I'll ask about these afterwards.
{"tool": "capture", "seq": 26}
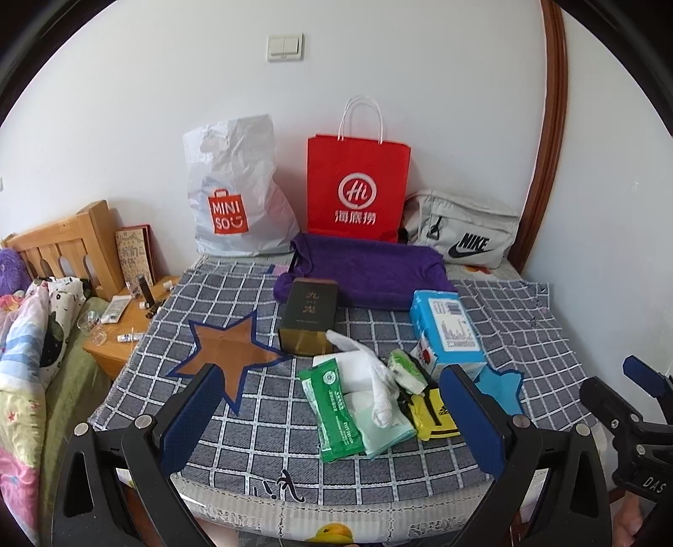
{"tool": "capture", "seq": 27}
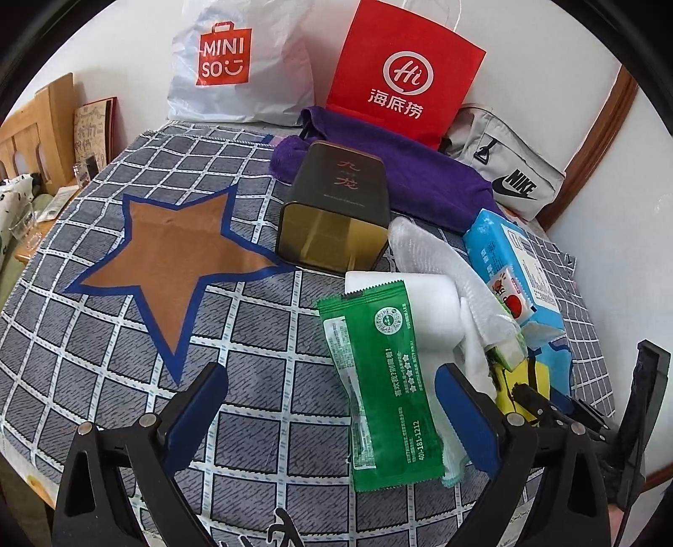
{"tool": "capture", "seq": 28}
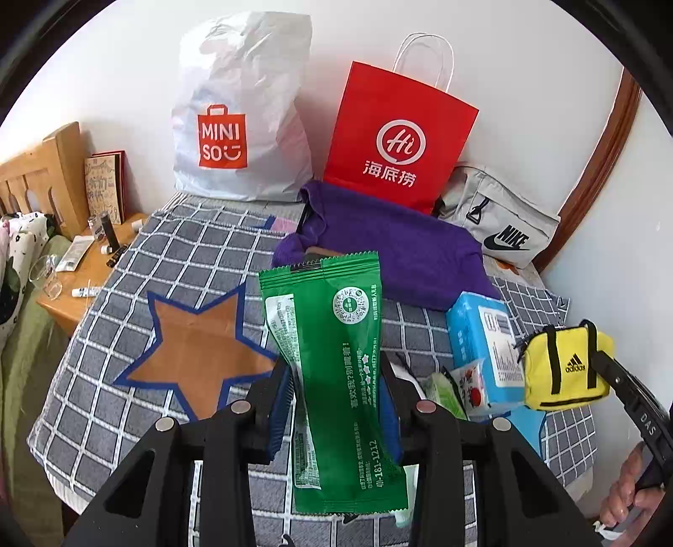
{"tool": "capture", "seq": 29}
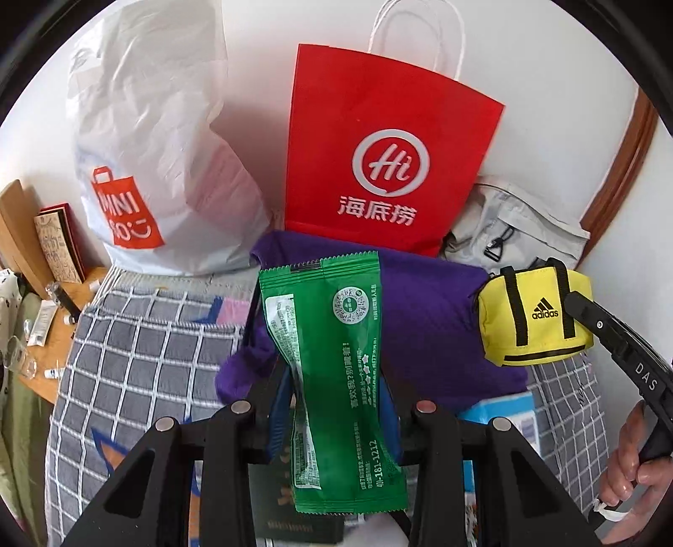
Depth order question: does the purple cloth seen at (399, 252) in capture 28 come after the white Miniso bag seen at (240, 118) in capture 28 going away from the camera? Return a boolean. true
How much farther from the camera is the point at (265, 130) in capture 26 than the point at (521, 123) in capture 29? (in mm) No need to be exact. 132 mm
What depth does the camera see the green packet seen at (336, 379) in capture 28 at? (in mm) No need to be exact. 102 mm
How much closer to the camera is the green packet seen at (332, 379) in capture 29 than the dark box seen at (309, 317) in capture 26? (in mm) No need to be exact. 268 mm
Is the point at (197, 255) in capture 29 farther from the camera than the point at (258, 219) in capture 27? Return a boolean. true
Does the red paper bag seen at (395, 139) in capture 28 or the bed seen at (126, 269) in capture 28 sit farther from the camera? the red paper bag
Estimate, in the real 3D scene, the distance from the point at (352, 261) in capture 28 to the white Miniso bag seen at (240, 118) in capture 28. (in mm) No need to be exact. 309 mm
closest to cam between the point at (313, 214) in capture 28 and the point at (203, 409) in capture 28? the point at (203, 409) in capture 28
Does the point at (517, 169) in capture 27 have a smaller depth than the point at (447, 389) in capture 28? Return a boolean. false
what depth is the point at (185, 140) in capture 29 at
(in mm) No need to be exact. 156 mm
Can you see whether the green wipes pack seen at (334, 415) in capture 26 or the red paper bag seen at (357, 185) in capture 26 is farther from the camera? the red paper bag
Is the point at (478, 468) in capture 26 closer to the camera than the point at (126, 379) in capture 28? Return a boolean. false
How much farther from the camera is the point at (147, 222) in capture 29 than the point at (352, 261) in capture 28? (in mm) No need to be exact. 93 mm
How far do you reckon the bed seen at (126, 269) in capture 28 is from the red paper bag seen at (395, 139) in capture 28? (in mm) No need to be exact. 463 mm
